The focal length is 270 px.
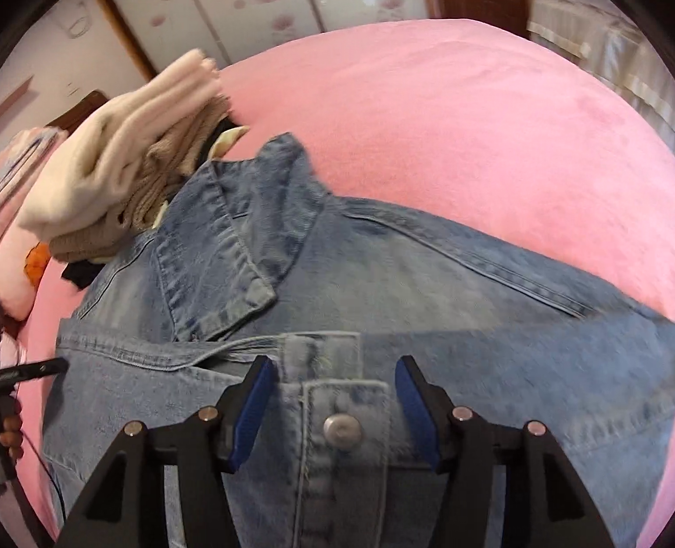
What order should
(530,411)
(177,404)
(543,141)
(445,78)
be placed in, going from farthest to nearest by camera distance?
(445,78)
(543,141)
(177,404)
(530,411)

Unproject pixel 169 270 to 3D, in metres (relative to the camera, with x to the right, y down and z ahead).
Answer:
(-0.136, -0.005, 0.190)

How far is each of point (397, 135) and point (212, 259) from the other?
19.1 cm

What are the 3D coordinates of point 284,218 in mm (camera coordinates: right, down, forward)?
(-35, -38, 176)

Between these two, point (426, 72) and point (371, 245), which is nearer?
point (371, 245)

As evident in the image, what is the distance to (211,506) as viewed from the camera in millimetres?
38

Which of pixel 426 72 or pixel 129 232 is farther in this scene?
pixel 426 72

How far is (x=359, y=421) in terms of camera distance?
10.3cm

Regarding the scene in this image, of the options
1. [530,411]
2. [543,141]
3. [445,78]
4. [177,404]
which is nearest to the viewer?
[530,411]

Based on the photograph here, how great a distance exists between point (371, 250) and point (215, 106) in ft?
1.135

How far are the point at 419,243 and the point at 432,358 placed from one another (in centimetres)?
6.7

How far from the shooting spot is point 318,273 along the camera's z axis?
157 mm

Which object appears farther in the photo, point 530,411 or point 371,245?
point 371,245

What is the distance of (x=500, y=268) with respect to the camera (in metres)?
0.132

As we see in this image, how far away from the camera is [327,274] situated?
0.155 meters

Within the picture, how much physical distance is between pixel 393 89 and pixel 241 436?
0.377 m

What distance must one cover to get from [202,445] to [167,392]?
0.292 feet

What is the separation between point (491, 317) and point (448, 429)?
0.074 m

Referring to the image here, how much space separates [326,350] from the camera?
0.123 m

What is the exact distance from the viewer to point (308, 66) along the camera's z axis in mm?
469

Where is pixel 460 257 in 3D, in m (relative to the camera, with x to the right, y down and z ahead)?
(0.070, -0.010, 0.142)

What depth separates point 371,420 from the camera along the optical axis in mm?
103

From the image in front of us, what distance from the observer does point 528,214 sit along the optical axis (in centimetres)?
14.7
